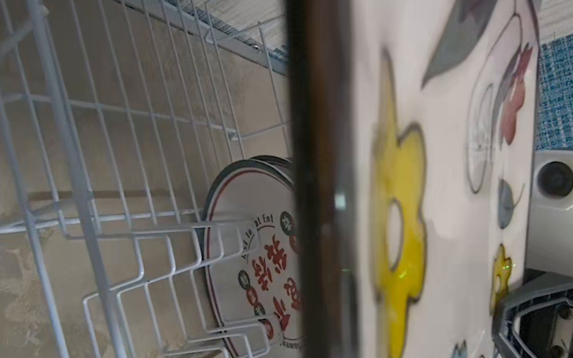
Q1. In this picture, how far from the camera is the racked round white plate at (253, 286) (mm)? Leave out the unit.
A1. 382

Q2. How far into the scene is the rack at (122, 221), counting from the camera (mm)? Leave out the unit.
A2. 375

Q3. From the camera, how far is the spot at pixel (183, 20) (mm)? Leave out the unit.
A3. 527

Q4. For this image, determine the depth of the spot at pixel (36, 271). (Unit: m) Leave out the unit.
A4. 0.310

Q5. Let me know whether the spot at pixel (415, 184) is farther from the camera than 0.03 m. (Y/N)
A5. Y.

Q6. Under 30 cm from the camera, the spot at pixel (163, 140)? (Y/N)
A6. N.

